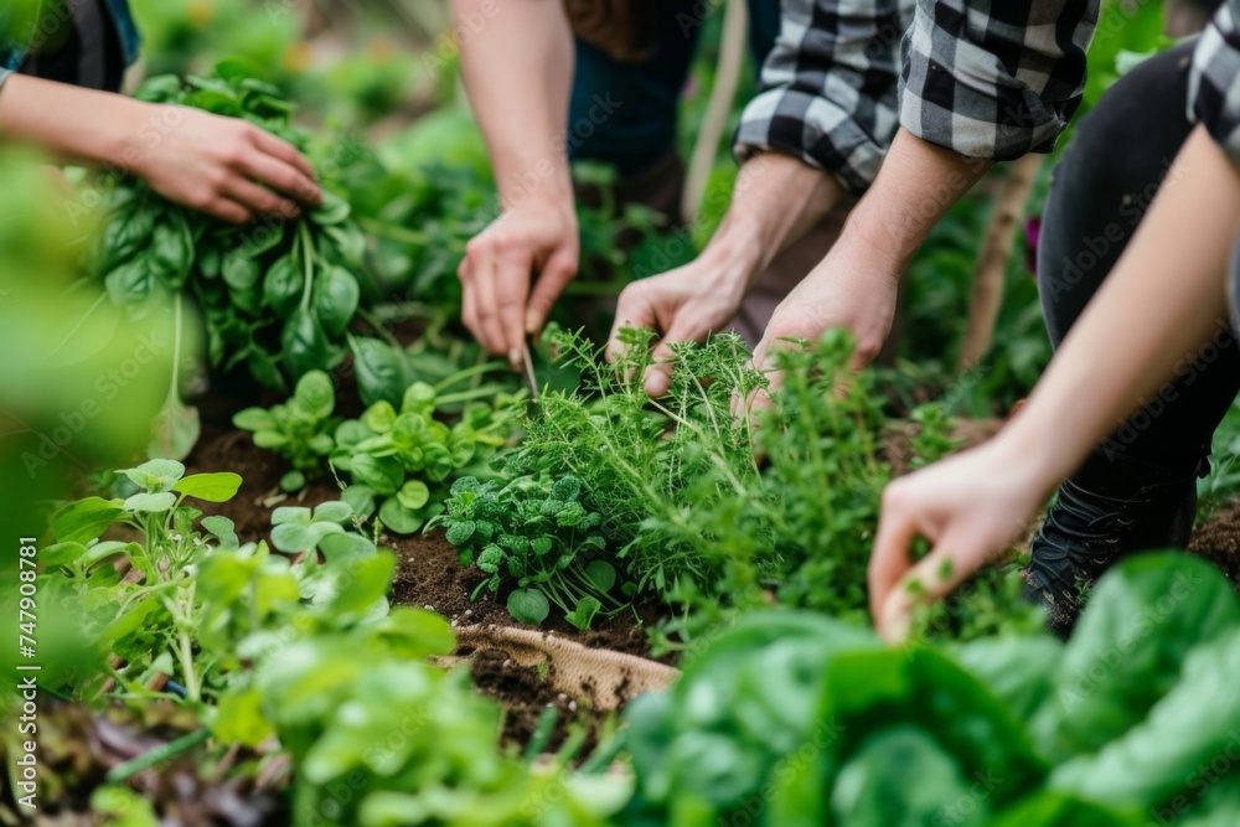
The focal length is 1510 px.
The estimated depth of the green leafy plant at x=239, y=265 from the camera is 114.4cm.
